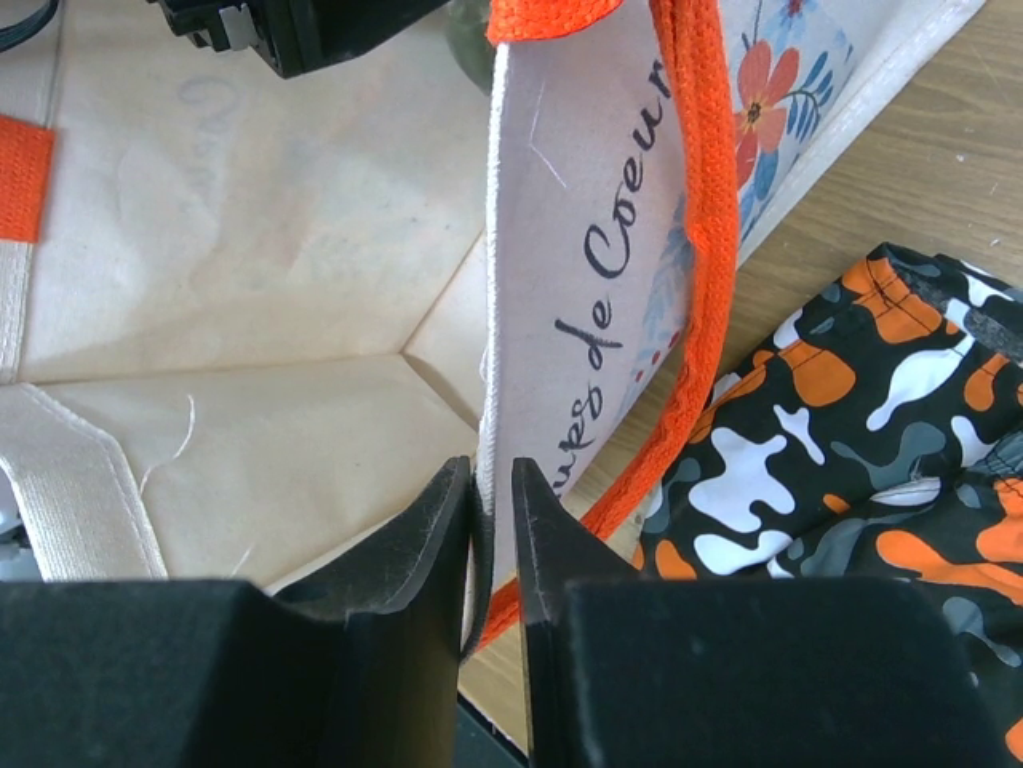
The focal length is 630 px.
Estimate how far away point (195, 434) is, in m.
0.25
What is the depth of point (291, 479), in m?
0.27
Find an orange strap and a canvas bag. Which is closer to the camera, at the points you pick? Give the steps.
Orange strap: pixel (26, 144), depth ≈ 20.3 cm
Canvas bag: pixel (261, 295), depth ≈ 29.9 cm
Comparison: 20.3 < 29.9
Closer to the camera: orange strap
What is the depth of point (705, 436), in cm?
29.0
